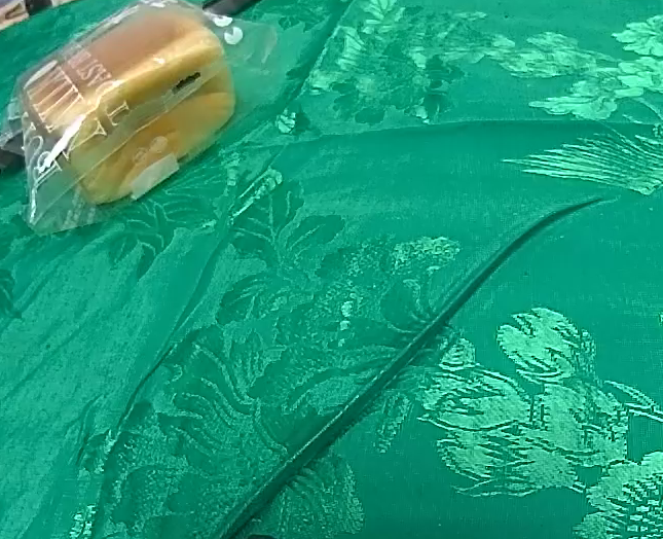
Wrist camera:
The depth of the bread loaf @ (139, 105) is 0.208 m.
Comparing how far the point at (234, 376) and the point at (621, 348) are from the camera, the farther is the point at (234, 376).
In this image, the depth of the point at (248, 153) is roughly 0.230 m.
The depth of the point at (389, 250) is 0.172 m.
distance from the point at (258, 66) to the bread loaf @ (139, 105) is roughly 0.055 m
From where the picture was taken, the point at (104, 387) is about 0.164 m away.
